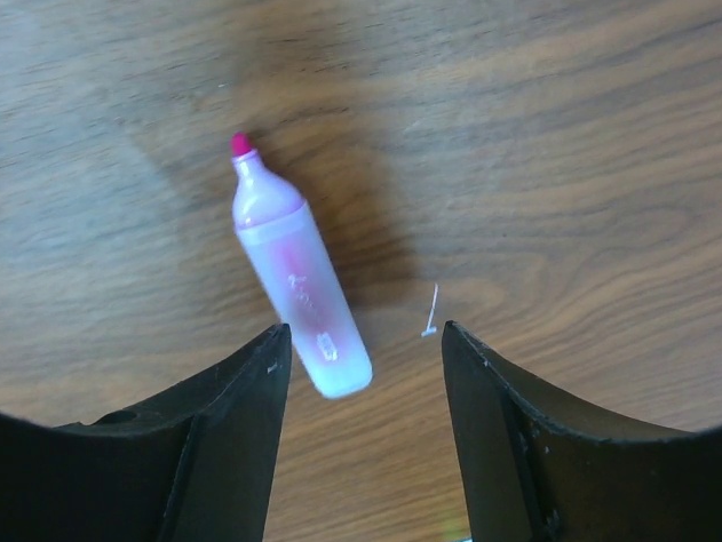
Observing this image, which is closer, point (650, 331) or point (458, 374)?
point (458, 374)

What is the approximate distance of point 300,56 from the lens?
12.8cm

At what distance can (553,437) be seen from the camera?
0.197 feet

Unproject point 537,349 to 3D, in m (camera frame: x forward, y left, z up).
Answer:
(0.198, -0.079, -0.035)

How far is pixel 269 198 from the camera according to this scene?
13.4 cm

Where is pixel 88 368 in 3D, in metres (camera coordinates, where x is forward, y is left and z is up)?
(0.167, 0.101, -0.036)

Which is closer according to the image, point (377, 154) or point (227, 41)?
point (227, 41)

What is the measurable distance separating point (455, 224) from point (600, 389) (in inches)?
5.00

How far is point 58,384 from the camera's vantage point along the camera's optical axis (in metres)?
0.168

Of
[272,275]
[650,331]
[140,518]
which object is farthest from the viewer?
[650,331]

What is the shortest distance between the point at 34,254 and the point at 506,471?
15.1 cm

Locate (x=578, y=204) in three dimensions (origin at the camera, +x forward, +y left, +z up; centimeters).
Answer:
(16.6, -8.1, 2.5)

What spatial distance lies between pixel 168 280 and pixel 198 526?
9.9 cm

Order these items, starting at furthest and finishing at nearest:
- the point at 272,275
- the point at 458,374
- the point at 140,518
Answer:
the point at 272,275 → the point at 458,374 → the point at 140,518

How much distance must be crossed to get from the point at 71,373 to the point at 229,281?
0.071 metres

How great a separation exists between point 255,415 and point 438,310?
95 millimetres

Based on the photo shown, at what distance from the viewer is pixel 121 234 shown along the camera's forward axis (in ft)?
0.476

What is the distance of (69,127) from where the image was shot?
128mm

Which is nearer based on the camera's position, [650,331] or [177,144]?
[177,144]

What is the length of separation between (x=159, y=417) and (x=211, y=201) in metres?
0.086

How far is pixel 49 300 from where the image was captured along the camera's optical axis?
0.152 meters

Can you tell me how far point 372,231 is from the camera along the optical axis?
0.158 m

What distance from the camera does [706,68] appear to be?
0.487ft
